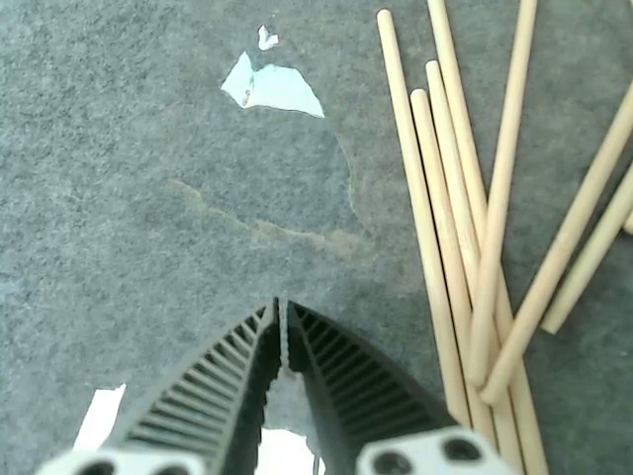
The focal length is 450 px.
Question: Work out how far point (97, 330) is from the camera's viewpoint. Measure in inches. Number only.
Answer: 6.6

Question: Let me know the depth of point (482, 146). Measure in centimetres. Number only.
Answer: 15.4

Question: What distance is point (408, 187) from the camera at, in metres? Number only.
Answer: 0.156

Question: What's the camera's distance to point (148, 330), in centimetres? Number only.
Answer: 16.4

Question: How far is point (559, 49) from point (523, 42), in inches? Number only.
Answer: 0.5

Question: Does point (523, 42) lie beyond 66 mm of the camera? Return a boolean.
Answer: True

